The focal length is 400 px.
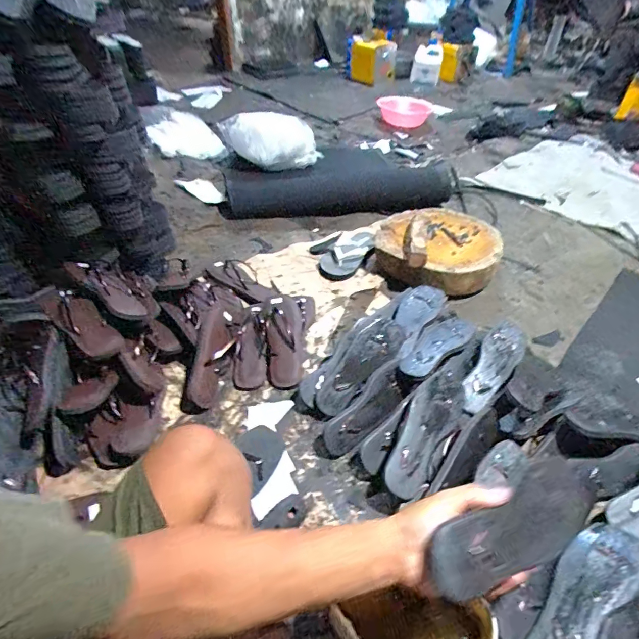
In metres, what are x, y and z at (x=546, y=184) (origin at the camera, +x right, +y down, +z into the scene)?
(0.911, -0.540, 1.545)

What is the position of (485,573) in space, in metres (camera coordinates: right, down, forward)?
(0.151, 0.230, 0.355)

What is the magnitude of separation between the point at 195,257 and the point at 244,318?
403mm

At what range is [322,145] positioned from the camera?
2029 millimetres

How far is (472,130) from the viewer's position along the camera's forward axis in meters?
2.06

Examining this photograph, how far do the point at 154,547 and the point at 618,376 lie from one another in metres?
0.96

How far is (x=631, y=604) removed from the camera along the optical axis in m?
0.50

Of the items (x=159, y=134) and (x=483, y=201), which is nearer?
(x=483, y=201)

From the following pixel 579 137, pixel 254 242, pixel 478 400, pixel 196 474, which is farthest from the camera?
pixel 579 137

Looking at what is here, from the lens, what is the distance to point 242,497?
1.539 ft

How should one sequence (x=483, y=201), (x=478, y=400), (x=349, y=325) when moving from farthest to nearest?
1. (x=483, y=201)
2. (x=349, y=325)
3. (x=478, y=400)

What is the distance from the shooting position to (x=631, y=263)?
114.8cm

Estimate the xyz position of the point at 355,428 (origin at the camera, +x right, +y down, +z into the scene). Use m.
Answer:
(0.069, 0.200, 0.736)

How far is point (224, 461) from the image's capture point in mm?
473

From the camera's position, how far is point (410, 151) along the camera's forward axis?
1.90 metres

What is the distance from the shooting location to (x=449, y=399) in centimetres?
71.5

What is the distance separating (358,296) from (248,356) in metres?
0.34

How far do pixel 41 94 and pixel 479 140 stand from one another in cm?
179.5

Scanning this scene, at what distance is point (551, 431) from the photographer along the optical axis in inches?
27.86

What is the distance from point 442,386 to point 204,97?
7.599 feet

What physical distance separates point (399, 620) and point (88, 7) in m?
1.30

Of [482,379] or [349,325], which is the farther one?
[349,325]

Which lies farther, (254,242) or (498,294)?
(254,242)
